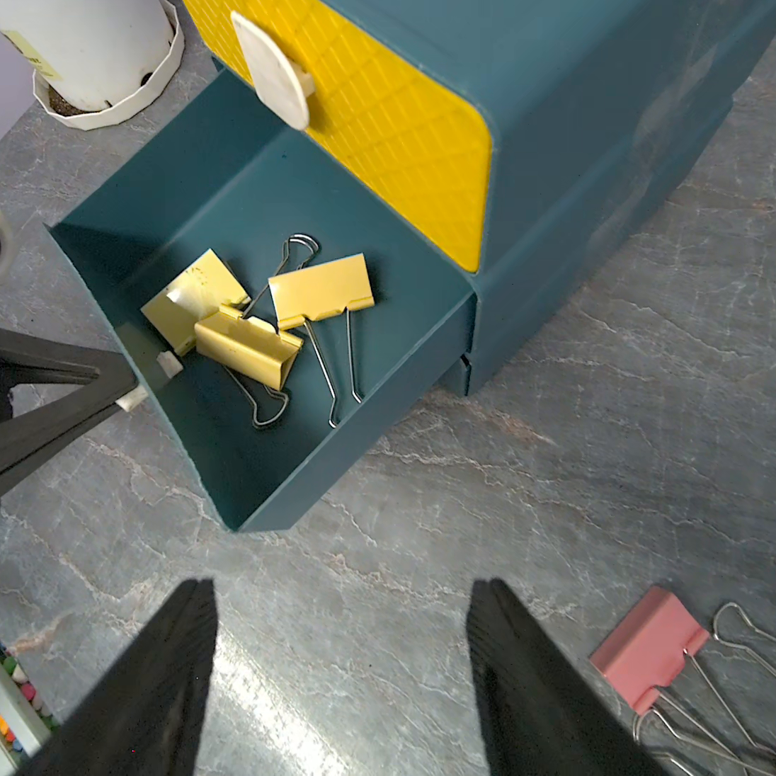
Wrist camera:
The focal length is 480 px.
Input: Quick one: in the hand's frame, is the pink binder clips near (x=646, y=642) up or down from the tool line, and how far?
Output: 13.7 centimetres down
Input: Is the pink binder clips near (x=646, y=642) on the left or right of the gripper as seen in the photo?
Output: right
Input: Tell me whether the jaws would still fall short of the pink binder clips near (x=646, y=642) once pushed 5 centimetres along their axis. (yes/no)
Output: Yes
